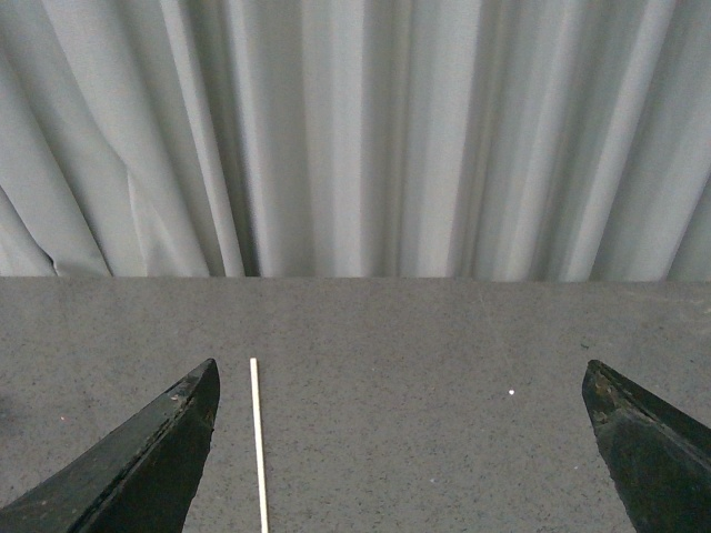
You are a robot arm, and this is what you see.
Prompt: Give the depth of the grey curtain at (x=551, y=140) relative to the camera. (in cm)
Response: 57.6 centimetres

